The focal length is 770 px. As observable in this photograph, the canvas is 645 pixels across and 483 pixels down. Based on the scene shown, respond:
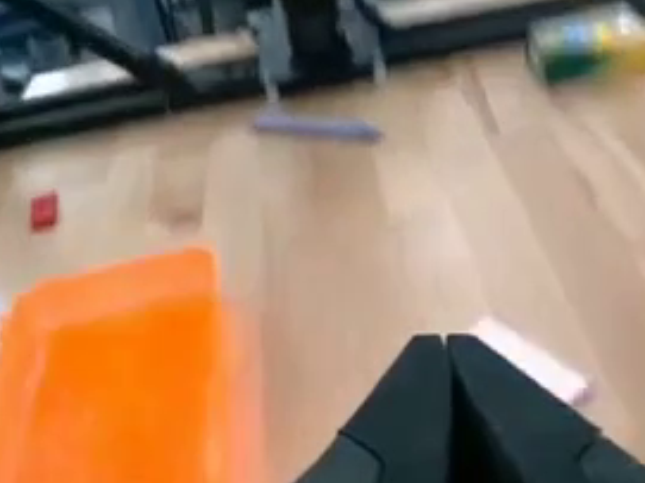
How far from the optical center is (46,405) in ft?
1.544

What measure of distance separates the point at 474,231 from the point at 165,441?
24.6cm

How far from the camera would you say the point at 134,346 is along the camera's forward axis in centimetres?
50.0

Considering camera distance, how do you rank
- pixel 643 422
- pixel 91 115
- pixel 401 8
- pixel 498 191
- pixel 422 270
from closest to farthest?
pixel 643 422 → pixel 422 270 → pixel 498 191 → pixel 91 115 → pixel 401 8

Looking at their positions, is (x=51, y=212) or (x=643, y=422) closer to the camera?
(x=643, y=422)

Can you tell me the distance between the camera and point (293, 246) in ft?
1.850

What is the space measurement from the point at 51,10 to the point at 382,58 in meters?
0.317

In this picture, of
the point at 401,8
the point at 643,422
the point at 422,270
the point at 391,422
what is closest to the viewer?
the point at 391,422

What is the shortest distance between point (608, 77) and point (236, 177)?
0.339m

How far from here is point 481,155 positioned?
610 millimetres

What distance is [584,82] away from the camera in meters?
0.676

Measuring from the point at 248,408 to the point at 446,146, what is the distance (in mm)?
296

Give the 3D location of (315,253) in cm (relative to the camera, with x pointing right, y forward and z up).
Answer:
(-0.4, 55.0, -0.9)

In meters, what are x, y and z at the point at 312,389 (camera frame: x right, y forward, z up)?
(-0.005, 0.444, -0.084)

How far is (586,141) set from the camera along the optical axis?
599 mm

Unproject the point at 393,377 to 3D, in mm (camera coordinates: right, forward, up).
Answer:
(9, 91, -16)

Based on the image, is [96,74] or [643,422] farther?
[96,74]

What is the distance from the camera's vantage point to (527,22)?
2.569 ft

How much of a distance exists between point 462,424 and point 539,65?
665 mm

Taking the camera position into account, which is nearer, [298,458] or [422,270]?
[298,458]

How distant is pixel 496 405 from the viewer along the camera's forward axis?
0.082 metres

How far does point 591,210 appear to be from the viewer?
0.527 m

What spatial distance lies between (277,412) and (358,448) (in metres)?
0.371
